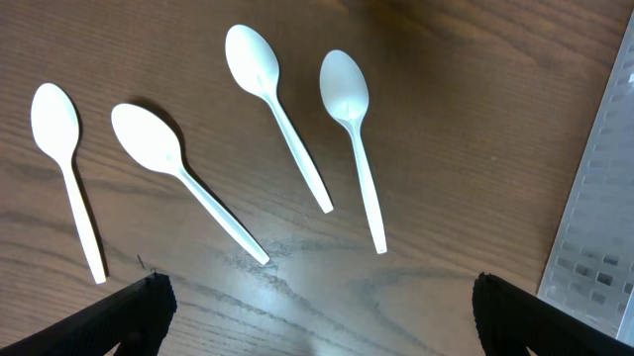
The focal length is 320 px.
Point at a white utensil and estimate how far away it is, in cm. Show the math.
Position in the image: (254, 67)
Endpoints: (232, 26), (328, 195)
Apparent span = sqrt((328 - 232)^2 + (195 - 26)^2) = 194 px
Actual span: about 15.7 cm
Distance = focal length * actual span / apparent span = 320 * 15.7 / 194 = 25.9 cm
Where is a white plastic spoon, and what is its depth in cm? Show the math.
Position in the image: (146, 136)
Endpoints: (115, 107), (268, 259)
Apparent span = sqrt((268 - 115)^2 + (259 - 107)^2) = 216 px
Actual span: about 17.5 cm
Distance = focal length * actual span / apparent span = 320 * 17.5 / 216 = 25.9 cm
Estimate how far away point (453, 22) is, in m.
0.259
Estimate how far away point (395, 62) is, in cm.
26.0
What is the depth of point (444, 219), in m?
0.265
